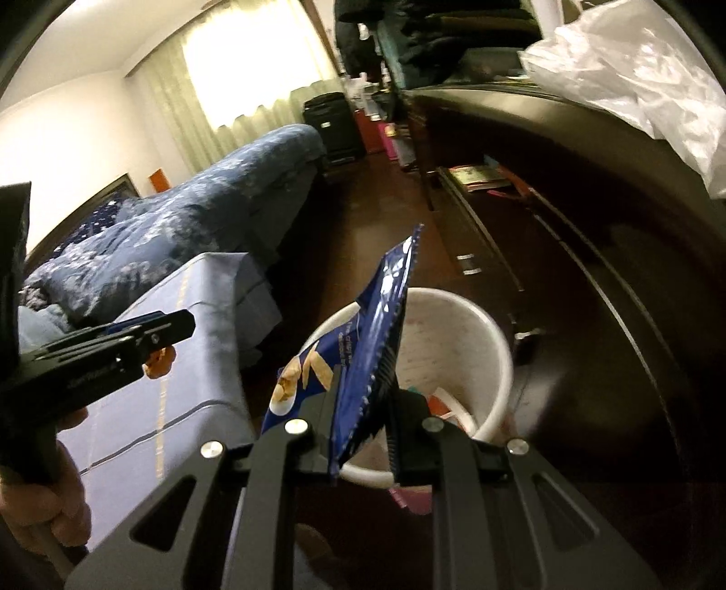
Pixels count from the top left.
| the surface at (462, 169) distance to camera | 2.3 ft |
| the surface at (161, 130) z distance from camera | 7.3 ft |
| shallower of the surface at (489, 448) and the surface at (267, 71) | the surface at (489, 448) |
